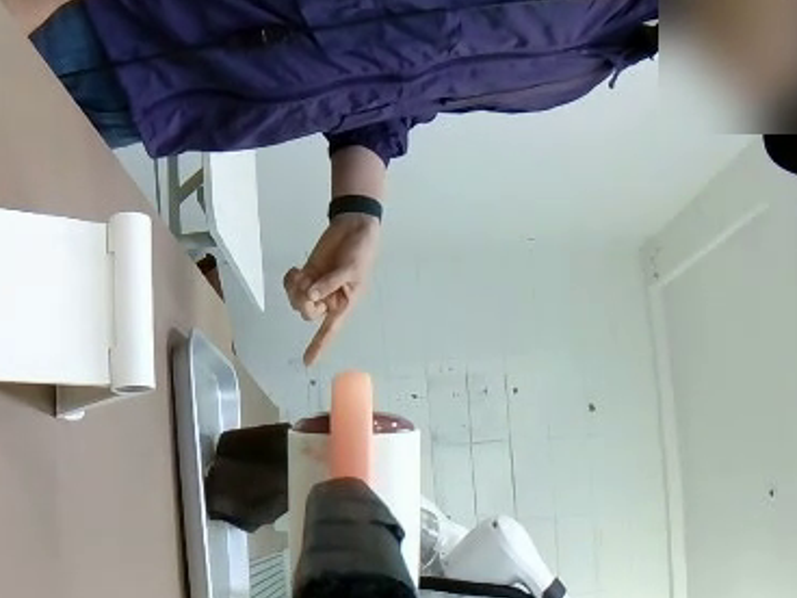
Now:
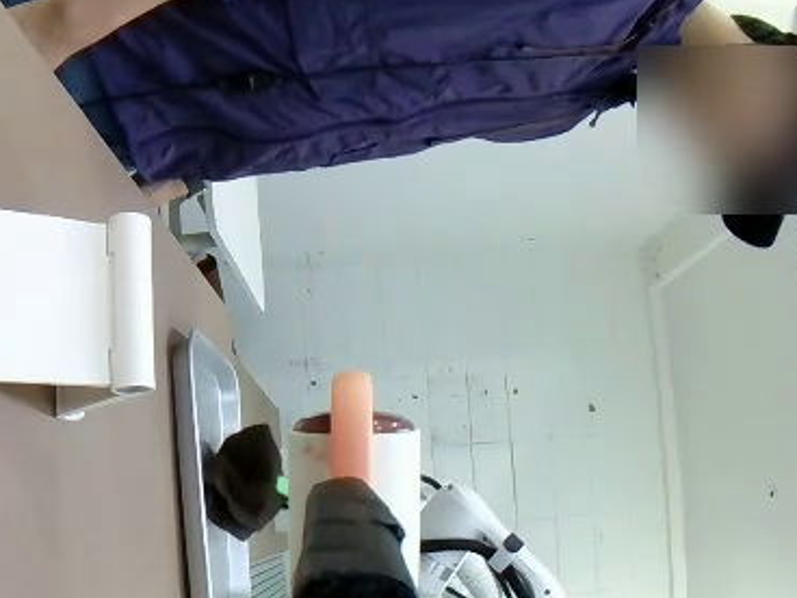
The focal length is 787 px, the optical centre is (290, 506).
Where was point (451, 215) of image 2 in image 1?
[451, 214]
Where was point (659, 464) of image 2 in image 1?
[658, 464]
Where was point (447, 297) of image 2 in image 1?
[446, 296]
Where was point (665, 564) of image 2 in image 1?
[665, 564]
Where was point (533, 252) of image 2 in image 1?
[533, 251]
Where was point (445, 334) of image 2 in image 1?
[444, 333]
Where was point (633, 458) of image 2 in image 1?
[632, 457]
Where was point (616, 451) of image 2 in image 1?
[615, 451]
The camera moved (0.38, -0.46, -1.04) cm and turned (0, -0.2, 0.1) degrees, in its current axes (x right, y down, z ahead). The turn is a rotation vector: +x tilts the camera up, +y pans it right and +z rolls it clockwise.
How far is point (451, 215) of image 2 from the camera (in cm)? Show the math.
Same point in image 1: (451, 214)
Lens distortion: too large to triangulate
Estimated depth ≈ 363.2 cm
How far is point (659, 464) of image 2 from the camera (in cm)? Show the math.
Same point in image 1: (658, 464)
Lens distortion: too large to triangulate
Estimated depth ≈ 375.8 cm
